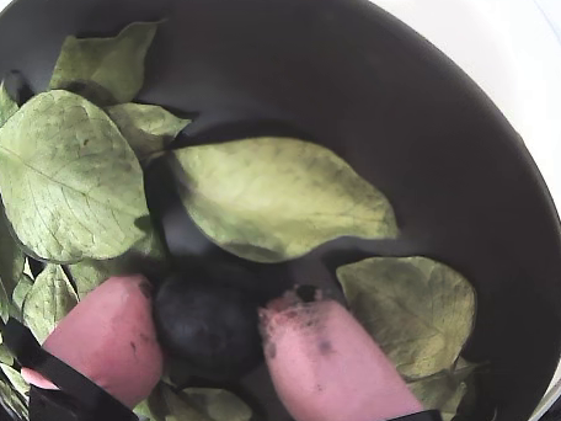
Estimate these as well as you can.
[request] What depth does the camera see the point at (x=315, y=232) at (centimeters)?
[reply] ~12.6 cm.
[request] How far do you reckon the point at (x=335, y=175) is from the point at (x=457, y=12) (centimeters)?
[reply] ~4.0 cm.
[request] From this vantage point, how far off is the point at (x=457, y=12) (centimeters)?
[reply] ~12.3 cm.
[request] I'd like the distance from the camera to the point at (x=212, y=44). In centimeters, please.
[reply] ~13.0 cm.
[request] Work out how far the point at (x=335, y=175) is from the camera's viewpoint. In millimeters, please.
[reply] ~127 mm.
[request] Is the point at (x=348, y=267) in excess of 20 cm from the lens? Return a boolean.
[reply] False
